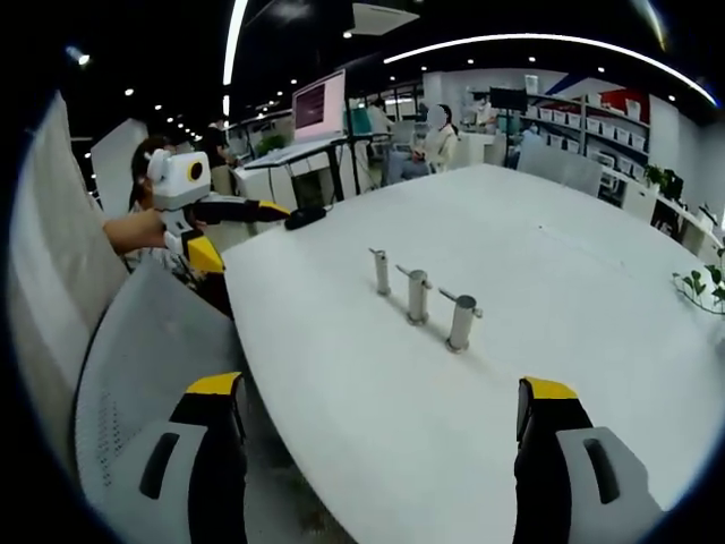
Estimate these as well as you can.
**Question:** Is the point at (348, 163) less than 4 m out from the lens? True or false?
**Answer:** true

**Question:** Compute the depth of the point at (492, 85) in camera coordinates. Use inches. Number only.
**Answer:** 132.1

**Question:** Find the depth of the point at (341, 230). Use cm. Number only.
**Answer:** 50.6

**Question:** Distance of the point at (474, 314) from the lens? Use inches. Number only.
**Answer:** 8.1

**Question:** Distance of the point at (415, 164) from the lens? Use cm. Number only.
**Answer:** 209.2

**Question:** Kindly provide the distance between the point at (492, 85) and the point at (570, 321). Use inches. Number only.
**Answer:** 217.8

